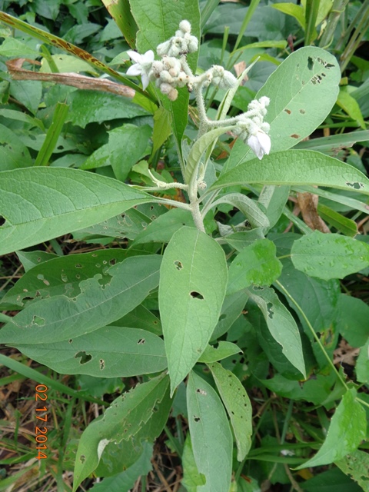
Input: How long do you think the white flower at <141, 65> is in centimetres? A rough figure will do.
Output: 2
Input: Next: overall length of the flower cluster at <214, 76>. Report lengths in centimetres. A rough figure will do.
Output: 9
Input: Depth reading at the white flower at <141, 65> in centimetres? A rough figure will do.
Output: 30
